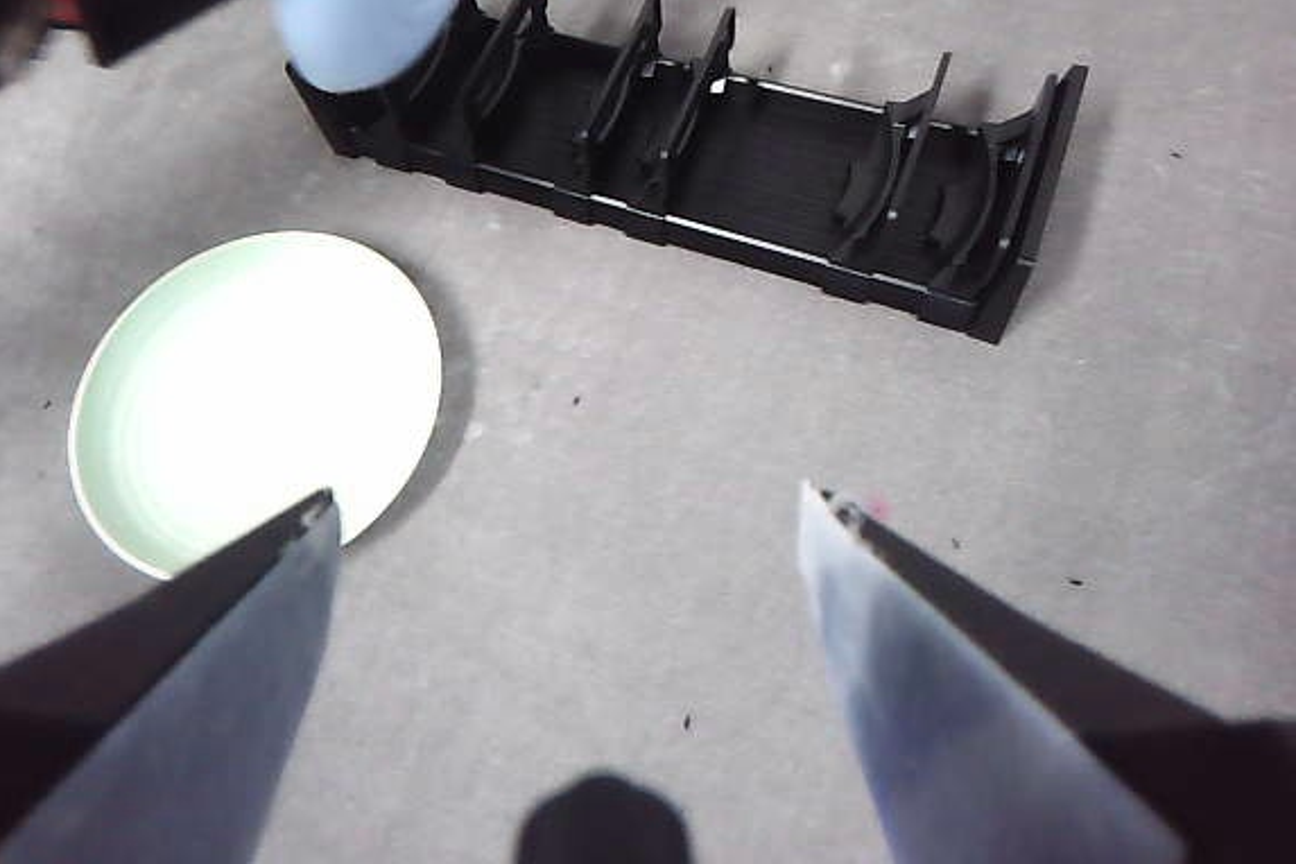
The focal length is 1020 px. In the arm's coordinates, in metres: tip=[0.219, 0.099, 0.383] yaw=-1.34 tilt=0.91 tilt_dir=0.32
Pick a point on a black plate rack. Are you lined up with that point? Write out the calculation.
Black plate rack: at (892, 206)
Spot straight below the gripper: (682, 819)
Error right in the picture ≈ 0.117 m
Error up in the picture ≈ 0.271 m
Picture right, in the arm's axes = (cos(yaw), sin(yaw)) = (cos(-1.34), sin(-1.34)) = (0.229, -0.973)
Picture up, in the arm's axes = (-sin(yaw), cos(yaw)) = (0.973, 0.229)
Move = error right × picture right + error up × picture up = 0.117 × (0.229, -0.973) + 0.271 × (0.973, 0.229) = (0.290, -0.052) m
Goal = tip + move = (0.219, 0.099) + (0.290, -0.052) = (0.509, 0.047) m
Distance to move = √(0.290² + (-0.052)²) = 0.295 m
Lined up (within 0.02 m)? 0.295 ≥ 0.02, so no
